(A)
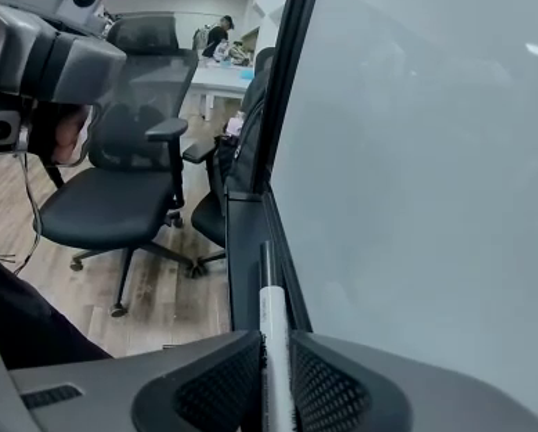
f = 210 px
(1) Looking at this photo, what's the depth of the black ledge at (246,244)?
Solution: Relative to the camera, the black ledge at (246,244) sits at a depth of 180 millimeters.
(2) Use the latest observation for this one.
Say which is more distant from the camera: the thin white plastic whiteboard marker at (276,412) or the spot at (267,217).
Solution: Of the two, the thin white plastic whiteboard marker at (276,412) and the spot at (267,217), the farther is the spot at (267,217).
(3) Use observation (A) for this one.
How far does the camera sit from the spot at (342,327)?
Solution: From where the picture was taken, the spot at (342,327) is about 99 millimeters away.
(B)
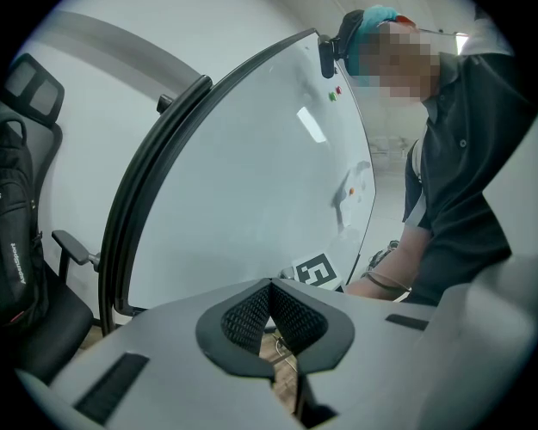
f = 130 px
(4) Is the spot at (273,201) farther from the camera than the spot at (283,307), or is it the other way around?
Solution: From the camera's viewpoint, the farther of the spot at (273,201) and the spot at (283,307) is the spot at (273,201).
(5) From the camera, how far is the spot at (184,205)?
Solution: From the viewpoint of this photo, the spot at (184,205) is 147 millimeters away.
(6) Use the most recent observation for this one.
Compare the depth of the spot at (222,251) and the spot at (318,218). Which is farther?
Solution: Of the spot at (222,251) and the spot at (318,218), the one farther from the camera is the spot at (318,218).
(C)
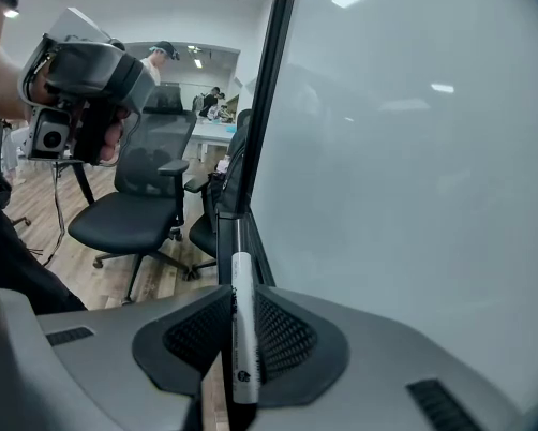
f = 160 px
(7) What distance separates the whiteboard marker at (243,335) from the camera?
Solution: The whiteboard marker at (243,335) lies at roughly 98 millimeters from the camera.
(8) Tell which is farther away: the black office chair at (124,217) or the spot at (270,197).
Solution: In terms of distance to the camera, between the black office chair at (124,217) and the spot at (270,197) the larger belongs to the black office chair at (124,217).
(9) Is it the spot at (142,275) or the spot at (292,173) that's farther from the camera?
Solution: Of the spot at (142,275) and the spot at (292,173), the more distant from the viewpoint is the spot at (142,275).
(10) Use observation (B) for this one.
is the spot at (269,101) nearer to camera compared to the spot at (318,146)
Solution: yes
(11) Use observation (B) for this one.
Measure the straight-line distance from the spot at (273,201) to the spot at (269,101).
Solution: The Euclidean distance from the spot at (273,201) to the spot at (269,101) measures 183 millimeters.
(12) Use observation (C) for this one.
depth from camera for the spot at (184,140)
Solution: By my estimate, the spot at (184,140) is 852 millimeters from the camera.
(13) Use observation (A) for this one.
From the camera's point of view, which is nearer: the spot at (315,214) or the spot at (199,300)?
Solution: For the spot at (315,214) versus the spot at (199,300), closer to the camera is the spot at (315,214).
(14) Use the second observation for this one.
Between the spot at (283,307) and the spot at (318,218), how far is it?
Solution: distance from the spot at (318,218) to the spot at (283,307) is roughly 305 millimeters
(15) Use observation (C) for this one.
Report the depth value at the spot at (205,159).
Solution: The spot at (205,159) has a depth from the camera of 2813 millimeters.
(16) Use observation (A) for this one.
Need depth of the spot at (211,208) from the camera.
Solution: By my estimate, the spot at (211,208) is 779 millimeters from the camera.
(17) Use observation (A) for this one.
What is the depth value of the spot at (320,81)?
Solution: The spot at (320,81) lies at roughly 133 millimeters from the camera.
